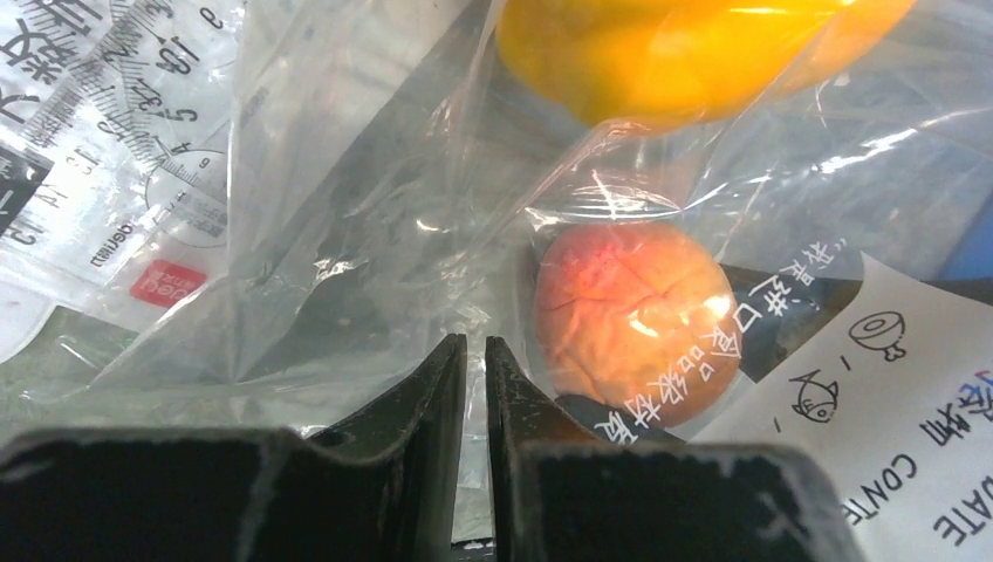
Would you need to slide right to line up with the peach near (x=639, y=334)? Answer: yes
